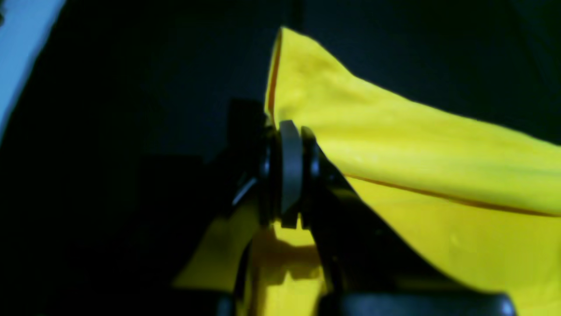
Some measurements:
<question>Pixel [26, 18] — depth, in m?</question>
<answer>0.207 m</answer>
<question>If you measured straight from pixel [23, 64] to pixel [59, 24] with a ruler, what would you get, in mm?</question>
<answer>48 mm</answer>
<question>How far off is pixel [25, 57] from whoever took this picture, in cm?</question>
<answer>19.4 cm</answer>
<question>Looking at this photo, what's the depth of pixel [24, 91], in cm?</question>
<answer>18.5 cm</answer>
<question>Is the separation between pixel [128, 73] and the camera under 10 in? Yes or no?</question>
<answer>yes</answer>
